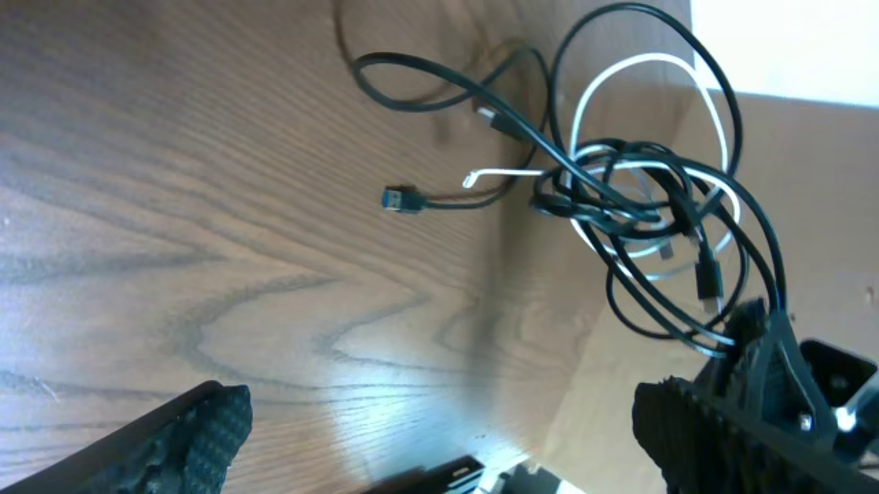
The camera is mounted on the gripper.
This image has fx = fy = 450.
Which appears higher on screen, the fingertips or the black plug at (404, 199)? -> The black plug at (404, 199)
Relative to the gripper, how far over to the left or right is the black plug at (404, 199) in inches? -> Left: 1.0 inches
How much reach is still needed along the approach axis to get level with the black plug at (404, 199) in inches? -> ~8.4 inches
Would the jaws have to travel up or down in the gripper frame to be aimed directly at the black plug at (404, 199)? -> Down
